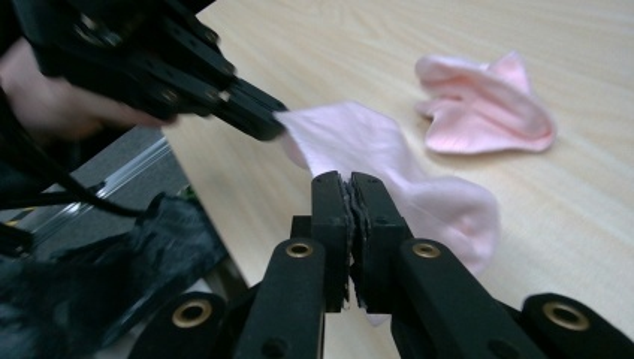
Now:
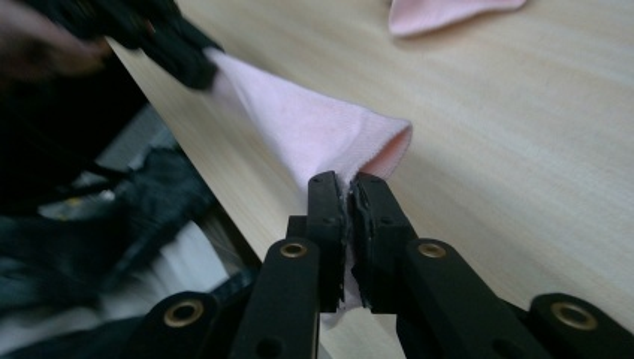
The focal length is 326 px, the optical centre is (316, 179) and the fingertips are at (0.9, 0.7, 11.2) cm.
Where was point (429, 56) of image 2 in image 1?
[460, 174]
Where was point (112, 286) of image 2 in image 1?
[111, 342]
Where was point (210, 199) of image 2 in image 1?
[220, 256]
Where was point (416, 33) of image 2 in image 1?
[451, 153]
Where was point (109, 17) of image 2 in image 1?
[190, 96]
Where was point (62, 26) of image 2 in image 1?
[142, 111]
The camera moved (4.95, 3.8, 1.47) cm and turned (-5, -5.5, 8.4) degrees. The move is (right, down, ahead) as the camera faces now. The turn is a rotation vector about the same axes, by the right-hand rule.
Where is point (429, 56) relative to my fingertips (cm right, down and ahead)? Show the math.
Match in image 1: (460, 174)
Lens distortion: small
Corrected for the turn = (460, 174) rotated by (5, 5.5, -8.4) degrees = (496, 120)
Shift in x = 496 - 429 = 67 px
Pixels from centre = 496 - 316 = 180 px
Depth = (focal length × move right - pixels from centre × move ahead) / shift = (326 × 4.95 - 180 × 1.47) / 67 = (1613.7 - 264.6) / 67 = 1349.1 / 67 = 20.1 cm
Right of the camera = (x - centre x) × depth / focal length = (429 - 316) × 20.1 / 326 = 7.0 cm
Down from the camera = (y - centre y) × depth / focal length = (56 - 179) × 20.1 / 326 = -7.6 cm
From the fingertips = (right, down, depth) - fingertips = (7.0, -7.6, 20.1) - (0.9, 0.7, 11.2) = (6.1, -8.3, 8.9) cm
Between the fingers? no
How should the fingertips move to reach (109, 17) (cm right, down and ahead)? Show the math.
Match in image 1: (190, 96)
Lens distortion: small
Corrected for the turn = (190, 96) rotated by (5, 5.5, -8.4) degrees = (210, 85)
Shift in x = 210 - 109 = 101 px
Pixels from centre = 210 - 316 = -106 px
Depth = (focal length × move right - pixels from centre × move ahead) / shift = (326 × 4.95 - (-106) × 1.47) / 101 = (1613.7 - (-155.82)) / 101 = 1769.52 / 101 = 17.5 cm
Right of the camera = (x - centre x) × depth / focal length = (109 - 316) × 17.5 / 326 = -11.1 cm
Down from the camera = (y - centre y) × depth / focal length = (17 - 179) × 17.5 / 326 = -8.7 cm
From the fingertips = (right, down, depth) - fingertips = (-11.1, -8.7, 17.5) - (0.9, 0.7, 11.2) = (-12.0, -9.4, 6.3) cm
Between the fingers? no
